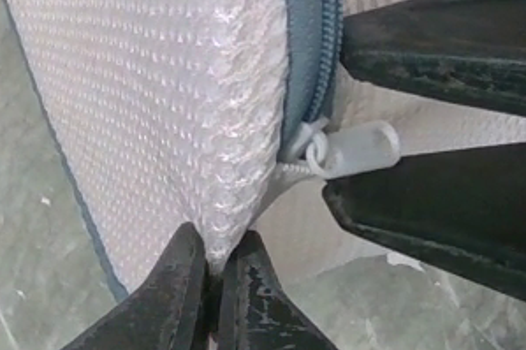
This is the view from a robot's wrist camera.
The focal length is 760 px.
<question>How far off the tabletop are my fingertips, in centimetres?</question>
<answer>Around 15.7 cm.</answer>
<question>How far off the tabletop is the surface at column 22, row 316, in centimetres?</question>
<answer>Around 0.0 cm.</answer>
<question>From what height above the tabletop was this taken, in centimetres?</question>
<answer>Around 30.6 cm.</answer>
